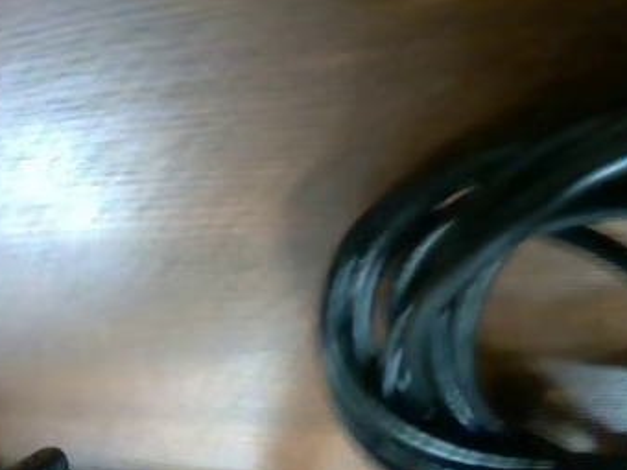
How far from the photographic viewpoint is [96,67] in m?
0.127

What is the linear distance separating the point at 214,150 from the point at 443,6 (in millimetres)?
57

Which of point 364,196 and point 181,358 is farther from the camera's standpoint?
point 181,358

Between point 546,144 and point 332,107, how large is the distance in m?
0.041

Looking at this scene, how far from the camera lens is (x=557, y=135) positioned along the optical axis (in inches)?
3.88

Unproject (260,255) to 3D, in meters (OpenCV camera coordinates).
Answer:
(-0.013, 0.005, 0.151)

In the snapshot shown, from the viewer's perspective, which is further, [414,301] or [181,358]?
[181,358]

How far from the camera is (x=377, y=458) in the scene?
0.150 m

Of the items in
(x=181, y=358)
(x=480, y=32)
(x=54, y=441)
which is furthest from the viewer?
(x=54, y=441)

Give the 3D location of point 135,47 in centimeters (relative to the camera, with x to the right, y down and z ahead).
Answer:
(-3.4, -3.7, 12.1)

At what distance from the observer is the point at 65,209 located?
0.517 ft

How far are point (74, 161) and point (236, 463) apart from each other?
0.139m

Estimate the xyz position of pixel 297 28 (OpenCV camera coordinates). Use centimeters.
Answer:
(-0.3, -3.7, 11.0)

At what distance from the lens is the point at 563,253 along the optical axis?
12.7cm

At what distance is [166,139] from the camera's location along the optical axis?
0.440 ft

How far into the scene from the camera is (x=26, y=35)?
0.413 ft

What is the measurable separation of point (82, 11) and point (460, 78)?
7.3cm

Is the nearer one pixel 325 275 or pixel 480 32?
pixel 480 32

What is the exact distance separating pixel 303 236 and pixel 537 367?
0.233 ft

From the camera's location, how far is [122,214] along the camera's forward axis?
0.505 feet

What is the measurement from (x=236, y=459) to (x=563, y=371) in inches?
5.23

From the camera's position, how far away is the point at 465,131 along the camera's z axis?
11.4cm

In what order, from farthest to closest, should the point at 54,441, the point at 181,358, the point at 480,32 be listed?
the point at 54,441, the point at 181,358, the point at 480,32
